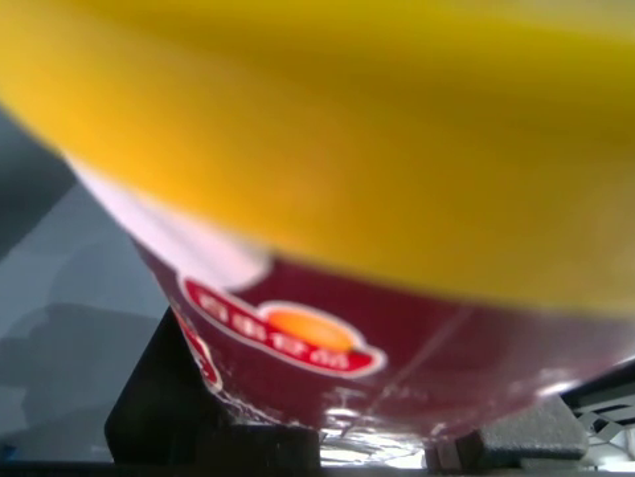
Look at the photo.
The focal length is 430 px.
What's nearer the camera in this picture, the point at (x=19, y=195) or the point at (x=45, y=312)?
=> point at (x=45, y=312)
What's the distance between the point at (x=65, y=232) and the point at (x=99, y=312) in cm? A rough figure will do. Digits only.
=> 7
How far off is the point at (x=136, y=351) from whoever took this picture in cm? A rough figure will do. Digits only.
=> 25
What depth would a depth sensor at the camera report for the point at (x=65, y=232) in cm? A rough figure will do. Digits only.
=> 28
Work out how far the point at (x=73, y=251) is from the point at (x=45, y=312). In cm, please. A rough figure will do. Digits only.
=> 5
I need the actual distance from the point at (x=19, y=195) to the point at (x=602, y=395), not the on-screen one. In cm, please. A rough figure will do. Digits only.
=> 41
